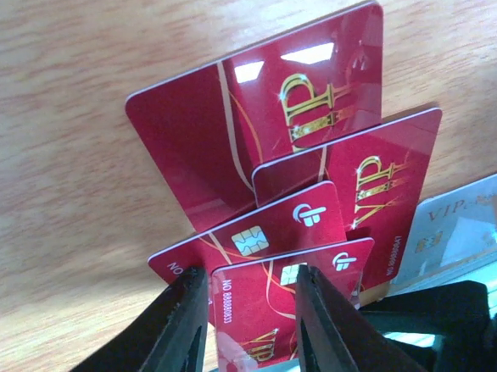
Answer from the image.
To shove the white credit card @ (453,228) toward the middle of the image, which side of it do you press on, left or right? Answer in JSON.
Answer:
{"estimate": "right"}
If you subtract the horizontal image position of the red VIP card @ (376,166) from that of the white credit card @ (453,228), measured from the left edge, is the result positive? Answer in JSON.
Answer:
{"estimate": "yes"}
